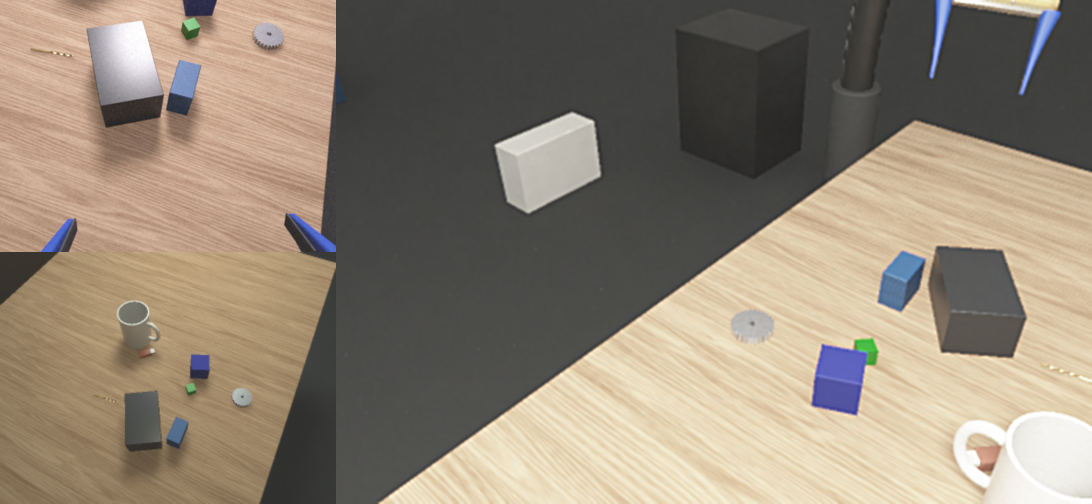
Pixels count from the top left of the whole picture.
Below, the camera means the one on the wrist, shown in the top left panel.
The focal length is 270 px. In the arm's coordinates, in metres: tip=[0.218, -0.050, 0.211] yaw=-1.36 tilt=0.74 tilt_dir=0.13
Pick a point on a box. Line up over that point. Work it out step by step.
Box: at (124, 74)
Where the gripper would land, going straight down: (156, 238)
Error right in the image ≈ -0.037 m
Error up in the image ≈ 0.176 m
Image right, in the arm's axes = (cos(yaw), sin(yaw)) = (cos(-1.36), sin(-1.36)) = (0.209, -0.978)
Image up, in the arm's axes = (-sin(yaw), cos(yaw)) = (0.978, 0.209)
Move = error right * image right + error up * image up = -0.037 * (0.209, -0.978) + 0.176 * (0.978, 0.209) = (0.164, 0.073) m
Goal = tip + move = (0.218, -0.050) + (0.164, 0.073) = (0.382, 0.023) m
Distance to move = sqrt(0.164^2 + 0.073^2) = 0.180 m
Already lined up (within 0.02 m)? 0.180 >= 0.02, so no
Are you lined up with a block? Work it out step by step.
Block: at (183, 87)
Where the gripper would land, going straight down: (156, 238)
Error right in the image ≈ 0.034 m
Error up in the image ≈ 0.167 m
Image right, in the arm's axes = (cos(yaw), sin(yaw)) = (cos(-1.36), sin(-1.36)) = (0.209, -0.978)
Image up, in the arm's axes = (-sin(yaw), cos(yaw)) = (0.978, 0.209)
Move = error right * image right + error up * image up = 0.034 * (0.209, -0.978) + 0.167 * (0.978, 0.209) = (0.170, 0.002) m
Goal = tip + move = (0.218, -0.050) + (0.170, 0.002) = (0.388, -0.048) m
Distance to move = sqrt(0.170^2 + 0.002^2) = 0.170 m
Lined up (within 0.02 m)? 0.170 >= 0.02, so no
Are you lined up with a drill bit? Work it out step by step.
Drill bit: at (50, 52)
Where the gripper would land, going straight down: (156, 238)
Error right in the image ≈ -0.148 m
Error up in the image ≈ 0.250 m
Image right, in the arm's axes = (cos(yaw), sin(yaw)) = (cos(-1.36), sin(-1.36)) = (0.209, -0.978)
Image up, in the arm's axes = (-sin(yaw), cos(yaw)) = (0.978, 0.209)
Move = error right * image right + error up * image up = -0.148 * (0.209, -0.978) + 0.250 * (0.978, 0.209) = (0.214, 0.197) m
Goal = tip + move = (0.218, -0.050) + (0.214, 0.197) = (0.432, 0.147) m
Distance to move = sqrt(0.214^2 + 0.197^2) = 0.291 m
Lined up (within 0.02 m)? 0.291 >= 0.02, so no
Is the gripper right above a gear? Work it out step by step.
Gear: at (268, 36)
Where the gripper would land, going straight down: (156, 238)
Error right in the image ≈ 0.179 m
Error up in the image ≈ 0.286 m
Image right, in the arm's axes = (cos(yaw), sin(yaw)) = (cos(-1.36), sin(-1.36)) = (0.209, -0.978)
Image up, in the arm's axes = (-sin(yaw), cos(yaw)) = (0.978, 0.209)
Move = error right * image right + error up * image up = 0.179 * (0.209, -0.978) + 0.286 * (0.978, 0.209) = (0.317, -0.115) m
Goal = tip + move = (0.218, -0.050) + (0.317, -0.115) = (0.535, -0.165) m
Distance to move = sqrt(0.317^2 + (-0.115)^2) = 0.337 m
Lined up (within 0.02 m)? 0.337 >= 0.02, so no
